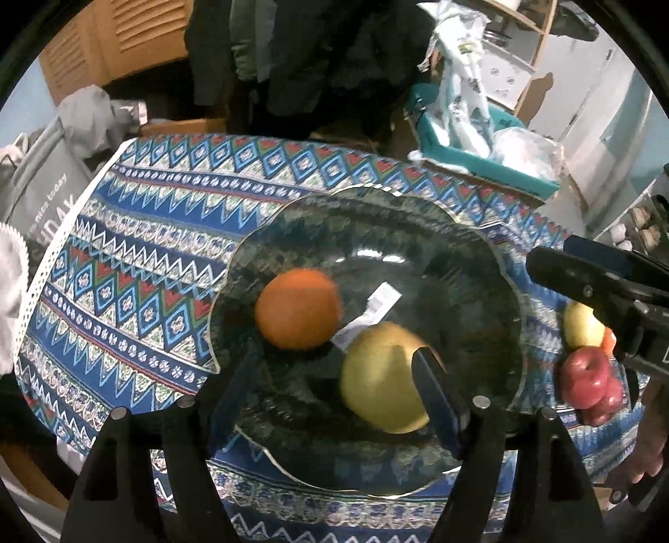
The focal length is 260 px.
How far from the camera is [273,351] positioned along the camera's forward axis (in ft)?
0.67

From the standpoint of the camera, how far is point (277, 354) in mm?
203

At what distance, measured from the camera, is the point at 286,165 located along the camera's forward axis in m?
0.27

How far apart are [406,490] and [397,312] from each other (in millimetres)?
151

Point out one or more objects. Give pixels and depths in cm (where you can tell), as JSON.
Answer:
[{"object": "yellow-green mango", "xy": [379, 378], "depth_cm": 13.7}, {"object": "teal box", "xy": [481, 146], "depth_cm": 40.4}, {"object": "dark glass plate", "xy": [418, 222]}, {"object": "white barcode label", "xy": [368, 318]}, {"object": "yellow apple", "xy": [583, 326]}, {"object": "grey bag", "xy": [42, 192]}]

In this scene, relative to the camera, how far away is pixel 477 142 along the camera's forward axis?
15.75 inches

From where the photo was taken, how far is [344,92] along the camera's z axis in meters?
0.44

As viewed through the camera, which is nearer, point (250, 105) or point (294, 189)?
point (294, 189)

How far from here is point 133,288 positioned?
0.686ft

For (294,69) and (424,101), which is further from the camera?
(424,101)

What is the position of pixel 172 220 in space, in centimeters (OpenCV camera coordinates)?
(-18.0, -6.9, 24.2)

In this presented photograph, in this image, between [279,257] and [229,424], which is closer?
[229,424]

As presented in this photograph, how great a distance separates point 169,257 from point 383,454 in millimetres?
276

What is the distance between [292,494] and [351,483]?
52mm

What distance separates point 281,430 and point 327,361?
69 mm

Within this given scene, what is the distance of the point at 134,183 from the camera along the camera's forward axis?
251 millimetres

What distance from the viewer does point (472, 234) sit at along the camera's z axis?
0.674 ft

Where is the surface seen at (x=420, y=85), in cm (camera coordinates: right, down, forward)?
(19.5, -43.9, 42.3)
